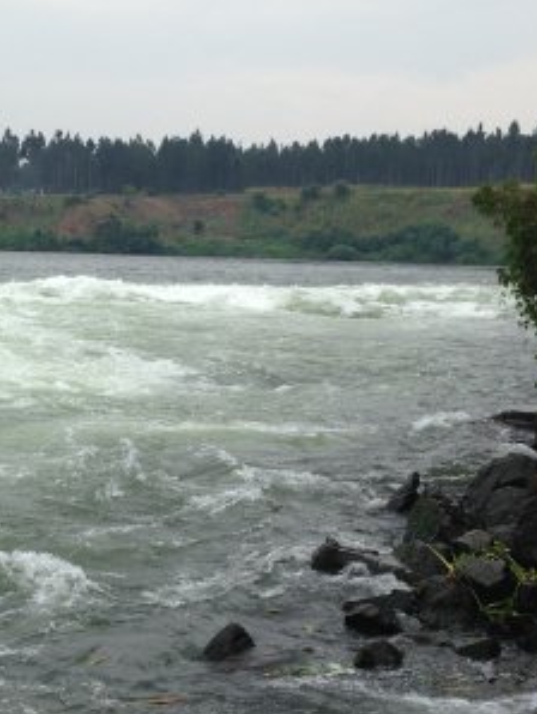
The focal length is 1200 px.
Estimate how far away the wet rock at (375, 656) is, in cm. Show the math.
Edge pixels: (354, 655), (404, 653)
Real size ≈ 39.7 cm
Size in pixels = sqrt((404 - 354)^2 + (655 - 653)^2) = 50 px
Distance from the camera = focal length * real size / size in pixels = 1200 * 39.7 / 50 = 952.8 cm
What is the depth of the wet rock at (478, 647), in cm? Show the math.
Edge pixels: (455, 652), (501, 646)
Real size ≈ 37.6 cm
Size in pixels = sqrt((501 - 455)^2 + (652 - 646)^2) = 46 px
Distance from the camera = focal length * real size / size in pixels = 1200 * 37.6 / 46 = 980.9 cm
